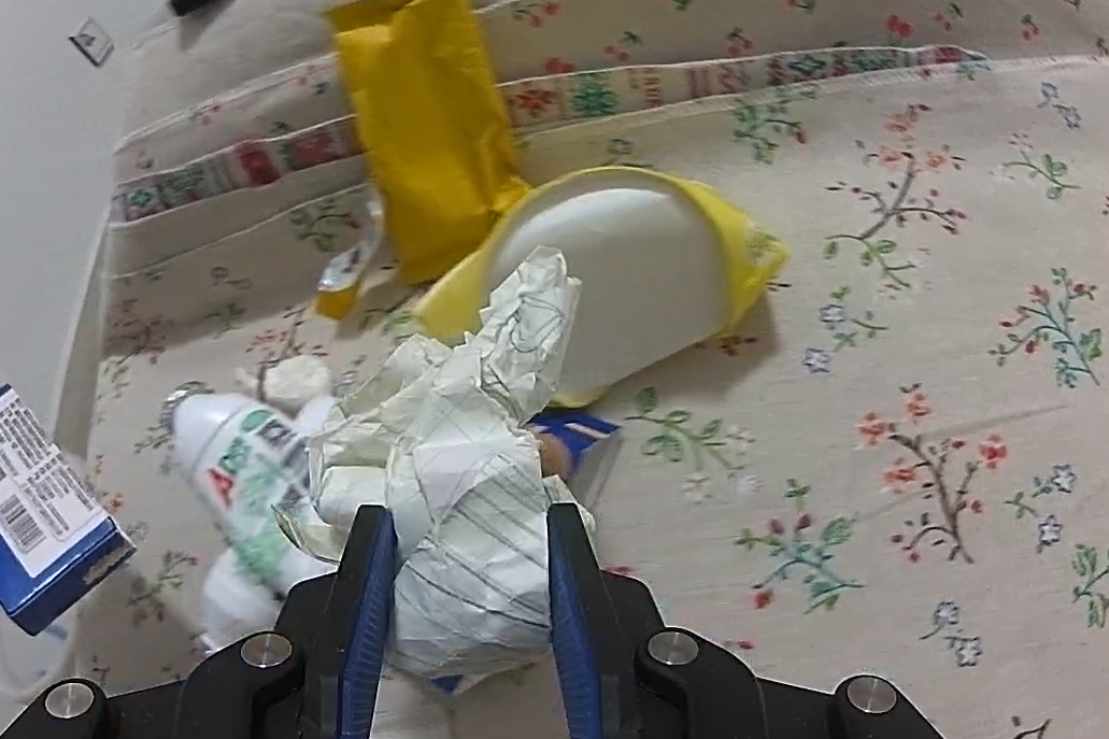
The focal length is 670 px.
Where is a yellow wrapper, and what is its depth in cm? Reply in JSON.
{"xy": [413, 64], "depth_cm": 23.6}
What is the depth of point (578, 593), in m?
0.09
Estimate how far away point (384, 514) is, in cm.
11.6
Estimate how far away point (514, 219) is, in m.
0.19
